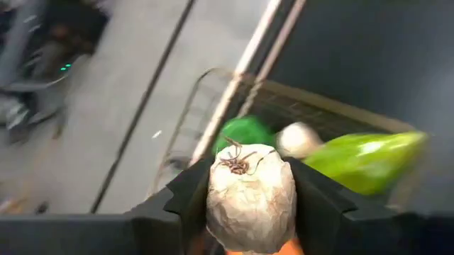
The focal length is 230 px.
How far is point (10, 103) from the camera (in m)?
2.52
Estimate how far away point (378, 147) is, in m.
0.16
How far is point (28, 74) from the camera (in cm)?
241.9
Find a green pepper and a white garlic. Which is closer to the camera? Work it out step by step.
Green pepper: at (244, 131), depth ≈ 27.7 cm
White garlic: at (250, 191), depth ≈ 8.4 cm
Comparison: 8.4 < 27.7
Closer: white garlic
